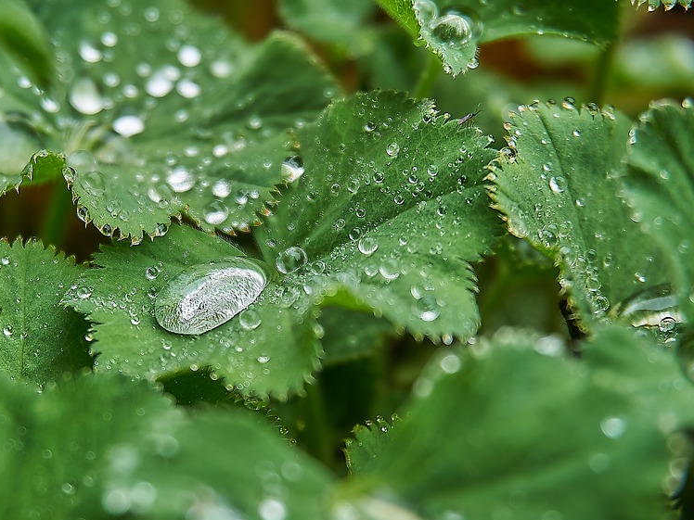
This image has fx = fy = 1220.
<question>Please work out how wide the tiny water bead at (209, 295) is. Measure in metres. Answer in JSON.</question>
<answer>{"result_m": 0.006}</answer>
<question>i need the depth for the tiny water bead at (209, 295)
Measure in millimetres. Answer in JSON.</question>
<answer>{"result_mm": 123}</answer>
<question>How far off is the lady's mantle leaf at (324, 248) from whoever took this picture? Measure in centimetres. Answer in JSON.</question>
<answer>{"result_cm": 12.9}</answer>
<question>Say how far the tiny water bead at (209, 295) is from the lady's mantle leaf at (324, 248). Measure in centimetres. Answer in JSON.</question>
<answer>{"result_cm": 1.4}</answer>
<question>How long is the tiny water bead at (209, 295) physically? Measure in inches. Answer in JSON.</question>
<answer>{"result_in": 0.5}</answer>
